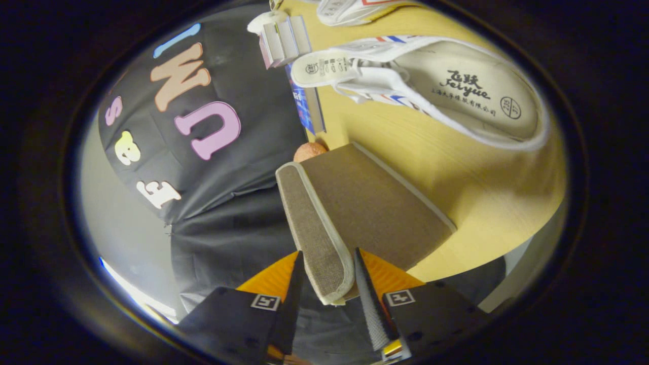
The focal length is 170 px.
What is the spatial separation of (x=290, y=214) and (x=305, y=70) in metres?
0.19

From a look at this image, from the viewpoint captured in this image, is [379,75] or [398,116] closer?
[379,75]

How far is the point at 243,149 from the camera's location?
77.5cm

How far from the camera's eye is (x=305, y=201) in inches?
7.98

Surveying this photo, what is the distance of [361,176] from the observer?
0.23m

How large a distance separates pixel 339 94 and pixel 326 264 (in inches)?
12.87

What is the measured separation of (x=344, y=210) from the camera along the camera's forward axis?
188 millimetres

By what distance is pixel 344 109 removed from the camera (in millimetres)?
300

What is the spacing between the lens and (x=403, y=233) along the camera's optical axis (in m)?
0.16

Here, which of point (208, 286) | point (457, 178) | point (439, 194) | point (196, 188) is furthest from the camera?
point (196, 188)

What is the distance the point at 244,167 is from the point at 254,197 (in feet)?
0.71

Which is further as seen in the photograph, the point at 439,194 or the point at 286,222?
the point at 286,222

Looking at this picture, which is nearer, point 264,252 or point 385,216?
point 385,216

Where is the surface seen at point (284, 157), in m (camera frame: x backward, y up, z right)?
(-0.906, 0.202, -0.247)

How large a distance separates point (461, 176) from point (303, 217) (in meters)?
0.18

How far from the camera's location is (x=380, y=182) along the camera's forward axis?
0.22m

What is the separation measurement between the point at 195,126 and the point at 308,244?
2.735 feet

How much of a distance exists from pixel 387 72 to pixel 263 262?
32.85 inches

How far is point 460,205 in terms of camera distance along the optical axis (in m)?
0.14

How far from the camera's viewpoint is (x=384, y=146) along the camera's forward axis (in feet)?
0.80

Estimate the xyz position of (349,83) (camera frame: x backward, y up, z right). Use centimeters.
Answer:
(-12.2, 11.0, 1.9)

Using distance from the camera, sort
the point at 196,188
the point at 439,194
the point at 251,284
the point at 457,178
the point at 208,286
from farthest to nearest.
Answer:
the point at 196,188
the point at 208,286
the point at 439,194
the point at 457,178
the point at 251,284

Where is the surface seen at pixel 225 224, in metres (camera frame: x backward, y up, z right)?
(-0.821, -0.237, -0.601)
